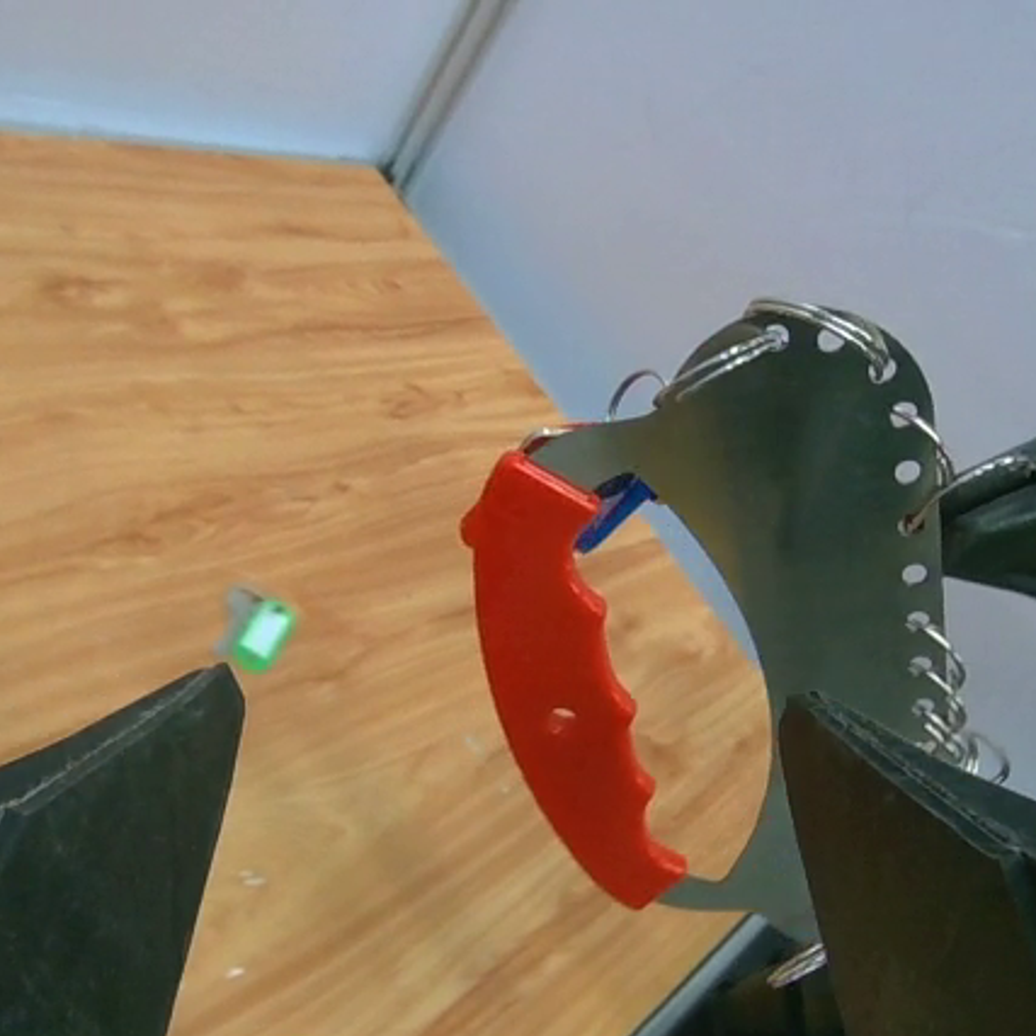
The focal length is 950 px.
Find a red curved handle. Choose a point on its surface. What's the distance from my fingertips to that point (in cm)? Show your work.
Where the fingertips would meet: pixel (505, 709), depth ≈ 14.9 cm
Red curved handle: pixel (561, 704), depth ≈ 18.8 cm
Forward = object depth - fingertip depth = 18.8 - 14.9 = 3.9 cm
Right of the fingertips ≈ 1.1 cm
Down from the fingertips ≈ 0.4 cm
Straight-line distance = sqrt(forward^2 + right^2 + down^2) = sqrt(3.9^2 + 1.1^2 + 0.4^2) = 4.1 cm
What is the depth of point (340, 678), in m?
0.54
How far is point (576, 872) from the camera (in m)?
0.55
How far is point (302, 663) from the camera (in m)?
0.53
